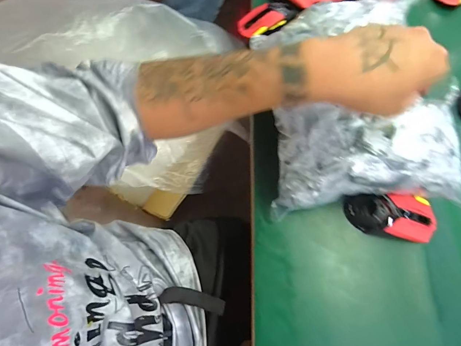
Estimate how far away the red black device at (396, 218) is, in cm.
41.0
